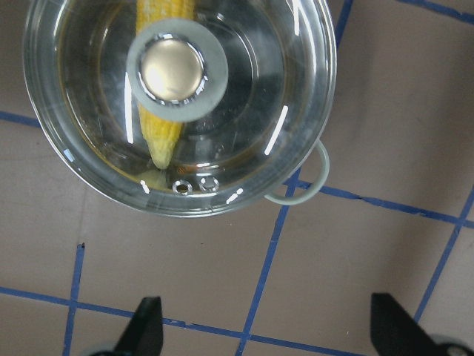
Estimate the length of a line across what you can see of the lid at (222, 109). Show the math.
Physical span ≈ 25.7 cm
Edges: (33, 109), (331, 109)
Span in pixels = 331 - 33 = 298 px
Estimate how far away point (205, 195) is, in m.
0.325
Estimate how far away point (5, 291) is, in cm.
47.8
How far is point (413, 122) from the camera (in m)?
0.436
